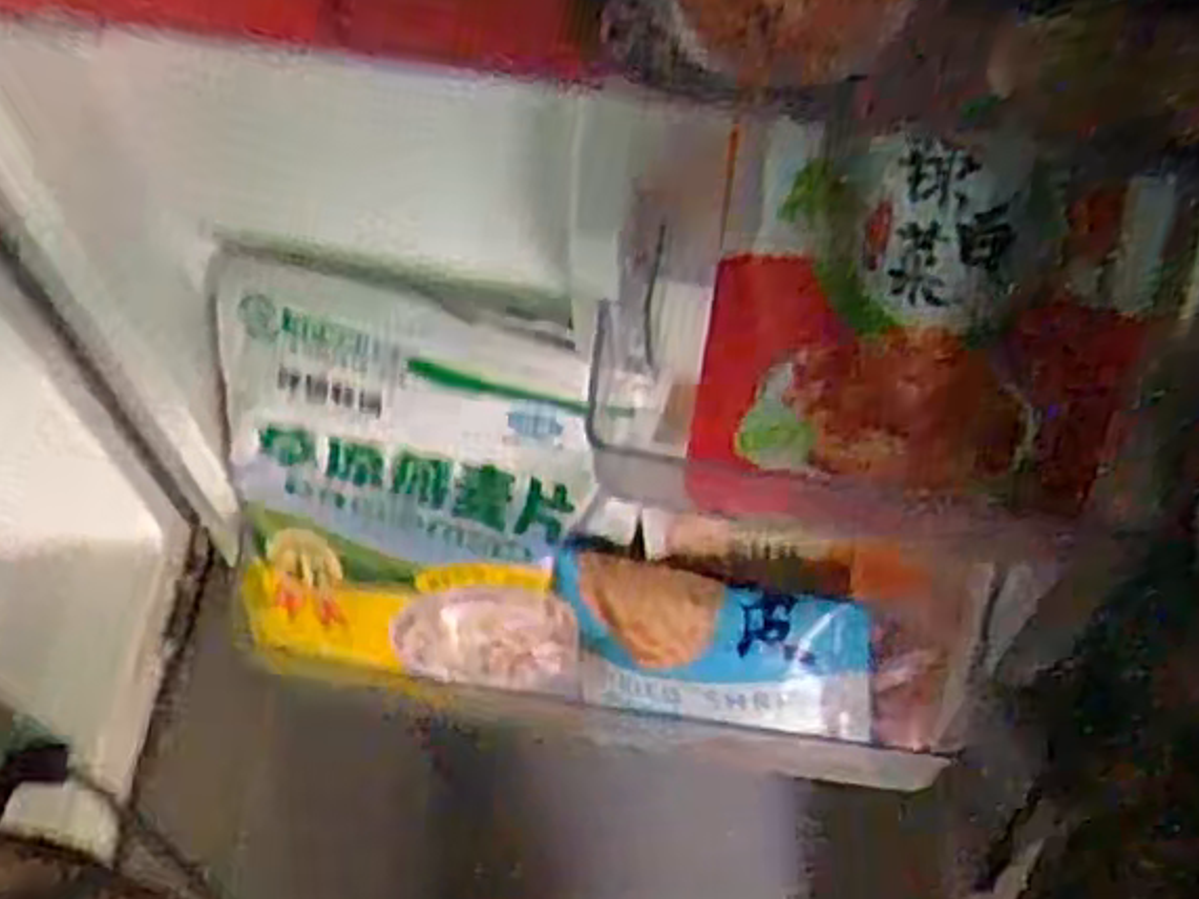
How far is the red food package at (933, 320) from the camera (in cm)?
41.7
